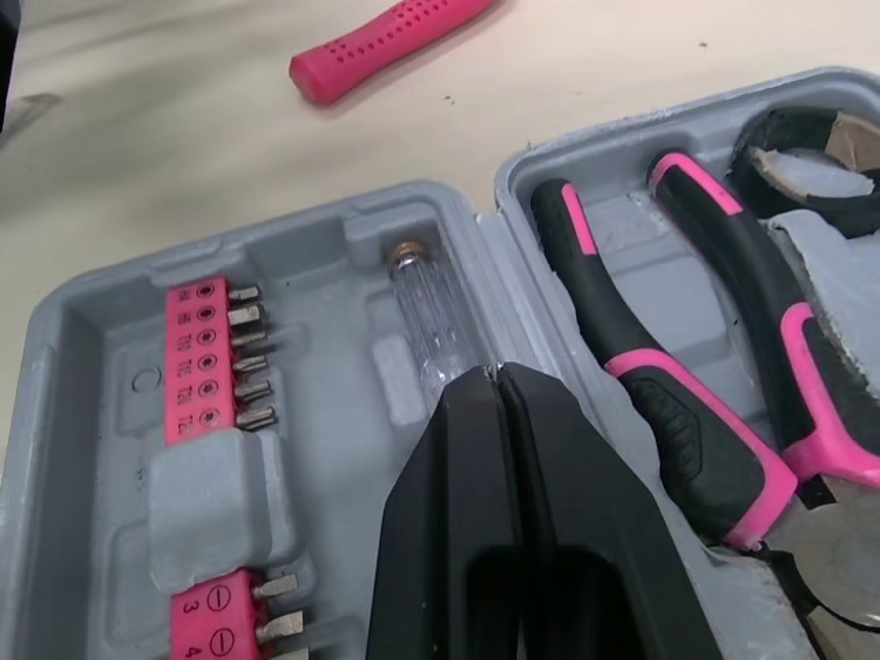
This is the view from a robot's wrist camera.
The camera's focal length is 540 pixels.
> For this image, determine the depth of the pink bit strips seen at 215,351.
134 mm
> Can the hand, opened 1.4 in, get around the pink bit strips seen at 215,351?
yes
